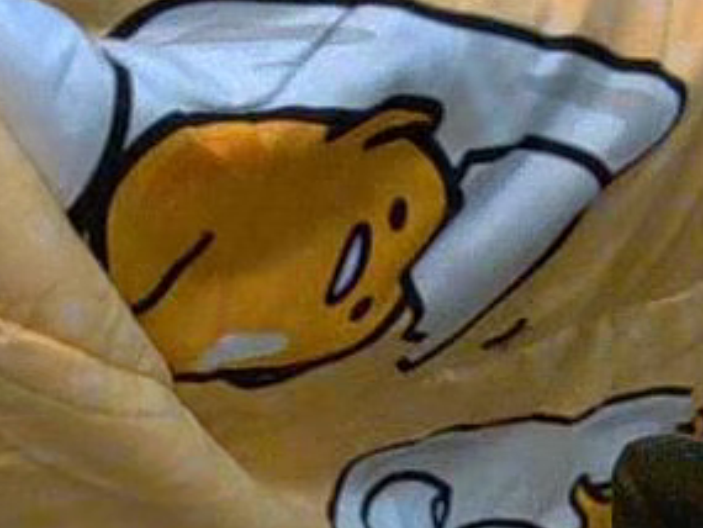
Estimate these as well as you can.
**Question:** Which sits further from the lens, the point at <173, 272> or the point at <376, 398>?
1: the point at <376, 398>
2: the point at <173, 272>
**Answer:** 1

**Question:** distance camera the point at <612, 307>
1: 29 cm
2: 146 cm
3: 85 cm
4: 50 cm
**Answer:** 4

**Question:** Depth of the point at <400, 383> from the viewer?
1: 74 cm
2: 224 cm
3: 129 cm
4: 43 cm
**Answer:** 4

**Question:** Depth ordering question: the point at <368, 324> in front of the point at <649, 260> relative to the camera?
1: Yes
2: No
**Answer:** 1

**Question:** Work out how far the point at <201, 16> is from the camera's viewpoint.
1: 31 cm
2: 56 cm
3: 183 cm
4: 101 cm
**Answer:** 1

